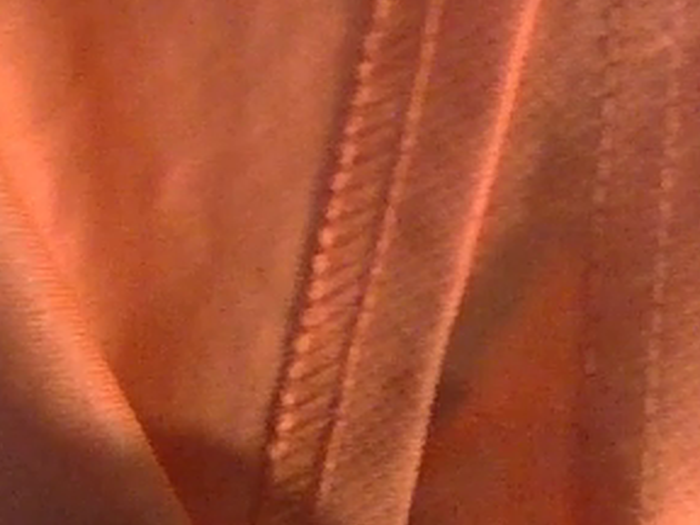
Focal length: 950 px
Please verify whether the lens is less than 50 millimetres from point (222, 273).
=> no
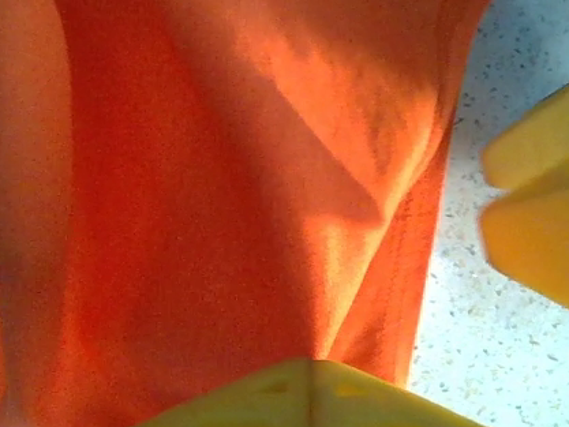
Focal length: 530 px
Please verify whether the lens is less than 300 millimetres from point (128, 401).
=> yes
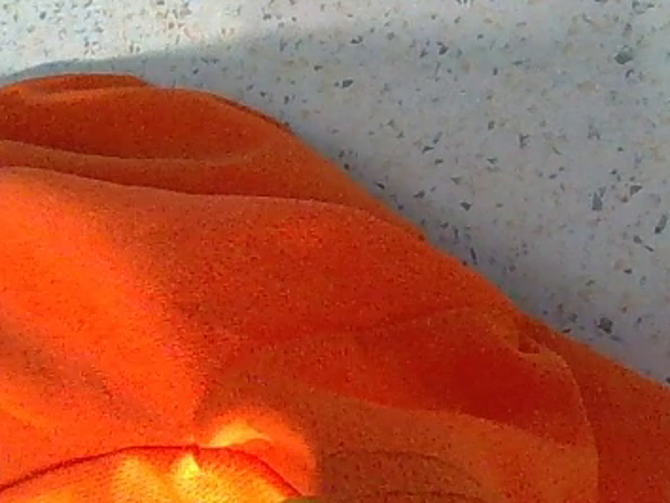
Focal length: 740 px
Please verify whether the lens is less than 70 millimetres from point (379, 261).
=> no
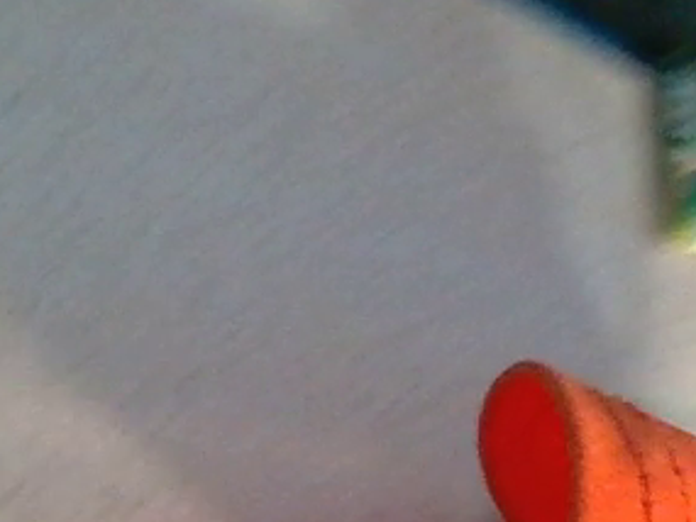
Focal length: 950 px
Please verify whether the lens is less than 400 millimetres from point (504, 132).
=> no
